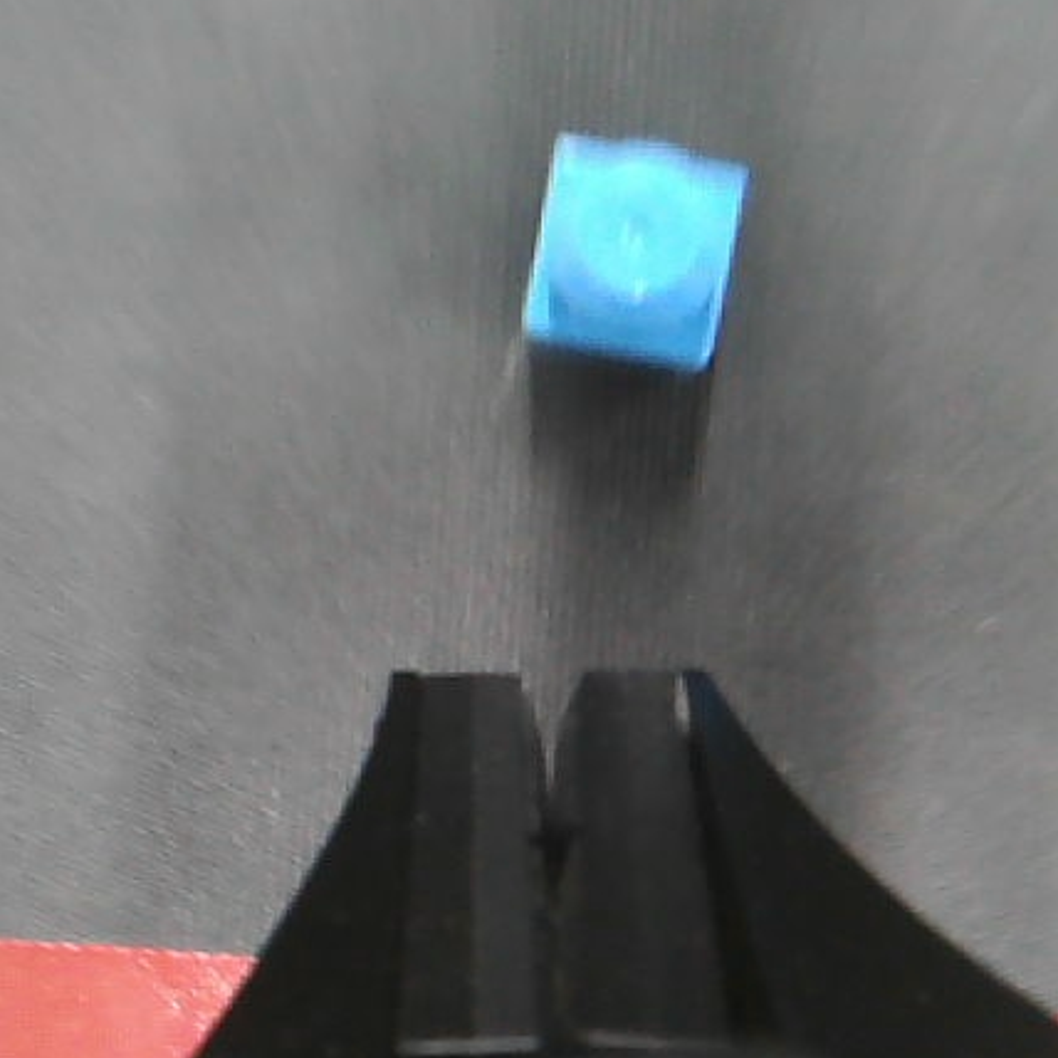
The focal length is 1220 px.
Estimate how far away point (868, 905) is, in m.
0.08
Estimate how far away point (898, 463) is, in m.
0.23
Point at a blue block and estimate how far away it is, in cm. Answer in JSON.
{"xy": [639, 221], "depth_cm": 17.5}
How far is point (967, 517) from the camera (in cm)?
23.4
